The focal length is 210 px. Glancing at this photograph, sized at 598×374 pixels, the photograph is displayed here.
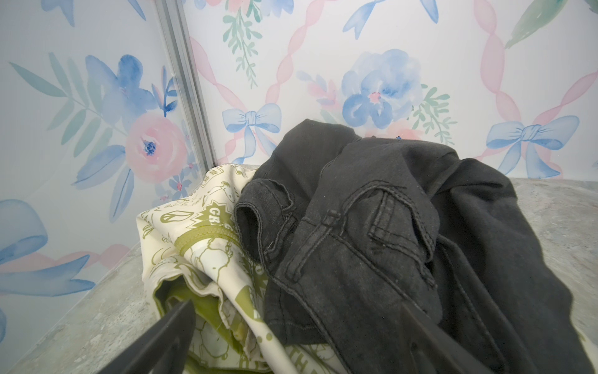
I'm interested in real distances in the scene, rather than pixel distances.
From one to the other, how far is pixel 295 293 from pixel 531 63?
54.0 cm

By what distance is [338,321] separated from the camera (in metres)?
0.123

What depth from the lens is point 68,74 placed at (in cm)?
26.0

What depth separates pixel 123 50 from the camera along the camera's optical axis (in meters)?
0.327

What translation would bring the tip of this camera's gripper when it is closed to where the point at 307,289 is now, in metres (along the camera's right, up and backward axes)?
(0.009, -0.006, -0.036)

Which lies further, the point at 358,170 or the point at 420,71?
the point at 420,71

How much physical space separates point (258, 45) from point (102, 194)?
1.187 feet

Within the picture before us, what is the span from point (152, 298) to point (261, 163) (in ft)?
1.421

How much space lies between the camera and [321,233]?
148 millimetres

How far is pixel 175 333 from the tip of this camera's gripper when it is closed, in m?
0.047

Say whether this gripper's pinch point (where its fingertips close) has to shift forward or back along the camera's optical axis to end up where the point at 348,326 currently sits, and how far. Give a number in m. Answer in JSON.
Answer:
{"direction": "forward", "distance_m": 0.029}

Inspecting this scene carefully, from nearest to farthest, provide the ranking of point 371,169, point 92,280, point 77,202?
point 371,169, point 77,202, point 92,280

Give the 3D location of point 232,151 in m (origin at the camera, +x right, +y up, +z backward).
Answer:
(-0.160, 0.095, -0.534)

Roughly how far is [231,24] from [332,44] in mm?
199

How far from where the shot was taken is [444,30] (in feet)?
1.178

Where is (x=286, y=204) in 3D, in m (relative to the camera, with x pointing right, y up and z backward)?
(-0.009, -0.014, -0.225)

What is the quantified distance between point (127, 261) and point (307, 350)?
0.260 metres

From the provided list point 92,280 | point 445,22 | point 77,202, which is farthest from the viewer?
point 445,22

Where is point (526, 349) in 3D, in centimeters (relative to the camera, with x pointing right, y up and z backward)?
(10.5, -6.6, -9.4)

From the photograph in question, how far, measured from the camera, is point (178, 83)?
438mm

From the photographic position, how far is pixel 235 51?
42.5 centimetres

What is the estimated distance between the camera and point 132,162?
0.352m

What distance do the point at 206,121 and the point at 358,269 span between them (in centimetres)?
48.9

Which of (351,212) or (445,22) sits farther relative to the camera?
(445,22)

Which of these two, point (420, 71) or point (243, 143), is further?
point (243, 143)

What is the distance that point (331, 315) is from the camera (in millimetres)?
124

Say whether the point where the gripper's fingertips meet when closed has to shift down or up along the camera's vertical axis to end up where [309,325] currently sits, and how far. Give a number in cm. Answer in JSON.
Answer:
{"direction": "down", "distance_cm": 4.5}
